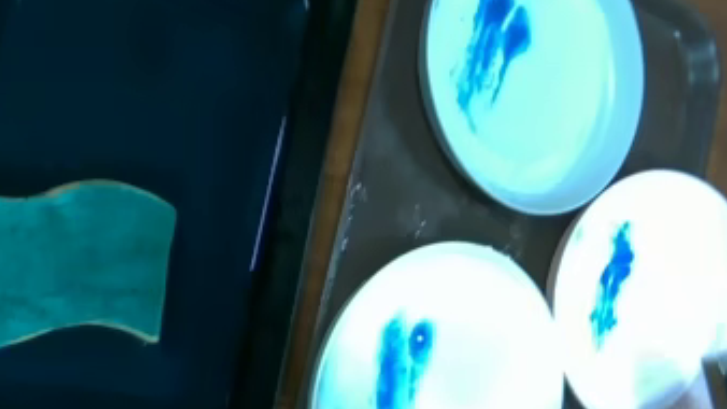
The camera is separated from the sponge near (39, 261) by 0.28 metres.
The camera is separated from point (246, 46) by 0.37 metres.
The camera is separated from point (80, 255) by 0.29 metres.
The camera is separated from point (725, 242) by 0.57 metres.
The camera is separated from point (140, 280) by 0.30 metres.
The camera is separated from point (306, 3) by 0.39 metres.
